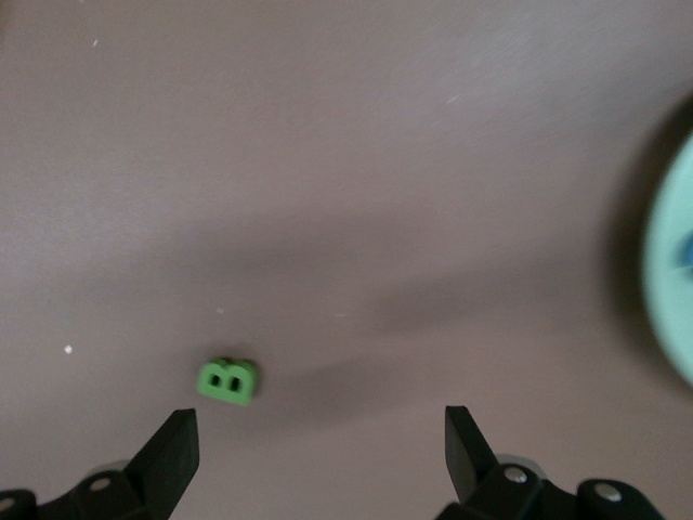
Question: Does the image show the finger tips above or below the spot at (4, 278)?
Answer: below

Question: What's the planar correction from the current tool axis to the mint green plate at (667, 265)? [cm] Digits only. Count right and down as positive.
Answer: [16.0, -5.4]

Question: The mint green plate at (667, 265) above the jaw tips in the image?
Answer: yes

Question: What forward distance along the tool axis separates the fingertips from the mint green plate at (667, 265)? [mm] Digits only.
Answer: 36

